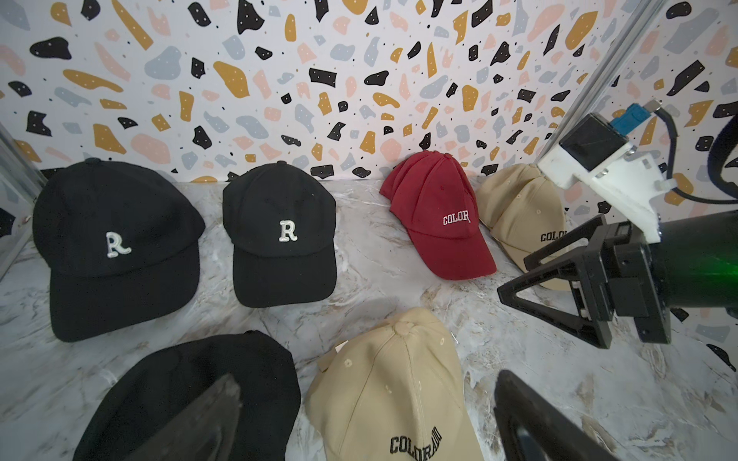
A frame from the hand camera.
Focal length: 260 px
A point further along the ray from the back black cap at 167,380 past the corner tan cap at 385,408 lies on which side of the corner tan cap at 385,408, right or left?
A: left
B: right

B: right

If the camera moved only as far as the red cap at 426,186 is away, would it still fall short of the corner tan cap at 385,408?
A: yes
B: no

B: no

To push the back black cap at 167,380 away from the red cap at 426,186, should I put my hand on the right or left side of the back black cap at 167,380, as seen from the camera?
A: right
B: left

A: right

